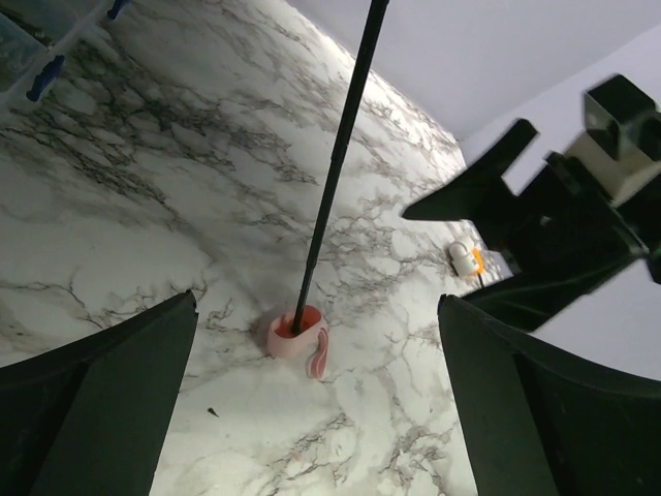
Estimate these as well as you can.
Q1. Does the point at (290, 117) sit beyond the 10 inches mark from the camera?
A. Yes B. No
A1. A

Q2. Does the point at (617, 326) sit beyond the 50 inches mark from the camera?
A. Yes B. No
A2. B

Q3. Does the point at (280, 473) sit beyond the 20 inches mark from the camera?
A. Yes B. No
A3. B

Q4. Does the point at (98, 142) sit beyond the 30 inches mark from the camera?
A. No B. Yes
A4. A

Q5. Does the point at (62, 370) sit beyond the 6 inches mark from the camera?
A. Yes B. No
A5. B

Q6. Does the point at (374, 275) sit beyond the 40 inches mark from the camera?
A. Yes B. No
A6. B

